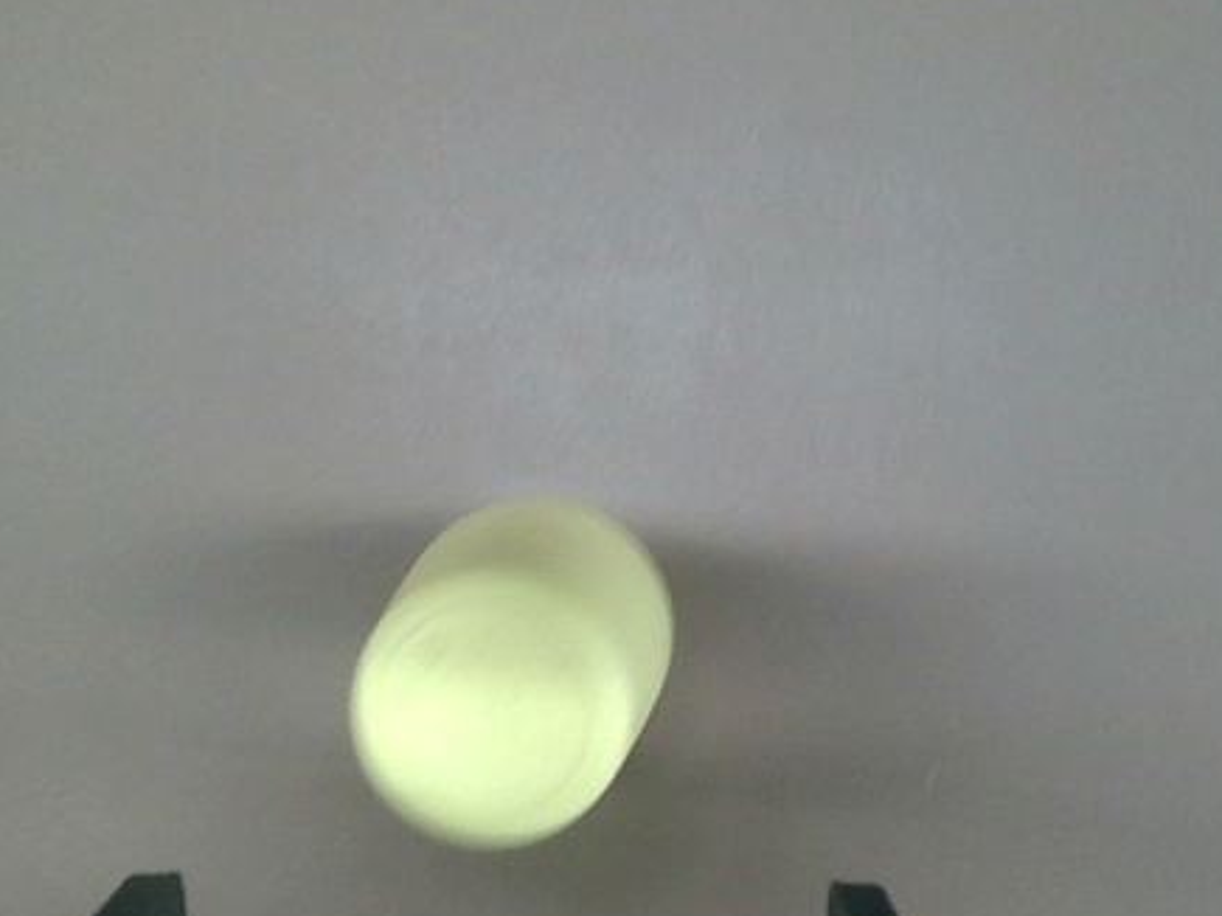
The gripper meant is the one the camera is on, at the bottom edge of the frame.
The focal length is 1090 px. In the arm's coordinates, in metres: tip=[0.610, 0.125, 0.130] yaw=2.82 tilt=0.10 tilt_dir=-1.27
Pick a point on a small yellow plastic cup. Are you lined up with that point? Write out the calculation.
Small yellow plastic cup: at (515, 670)
Spot straight below the gripper: (548, 799)
Offset right in the picture ≈ -0.007 m
Offset up in the picture ≈ 0.026 m
Picture right, in the arm's axes = (cos(yaw), sin(yaw)) = (cos(2.82), sin(2.82)) = (-0.949, 0.316)
Picture up, in the arm's axes = (-sin(yaw), cos(yaw)) = (-0.316, -0.949)
Move = offset right × picture right + offset up × picture up = -0.007 × (-0.949, 0.316) + 0.026 × (-0.316, -0.949) = (-0.002, -0.027) m
Goal = tip + move = (0.610, 0.125) + (-0.002, -0.027) = (0.608, 0.098) m
Distance to move = √((-0.002)² + (-0.027)²) = 0.027 m
Lined up (within 0.02 m)? 0.027 ≥ 0.02, so no
